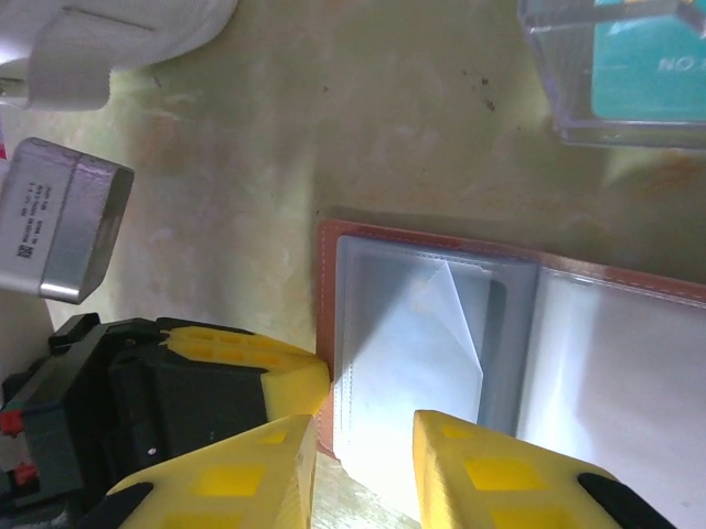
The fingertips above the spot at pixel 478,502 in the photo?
yes
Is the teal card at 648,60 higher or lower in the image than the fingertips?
higher
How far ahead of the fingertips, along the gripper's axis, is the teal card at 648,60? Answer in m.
0.028
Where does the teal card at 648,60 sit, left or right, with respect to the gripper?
right
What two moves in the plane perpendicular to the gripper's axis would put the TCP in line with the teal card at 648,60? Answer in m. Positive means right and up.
(0.059, 0.074)
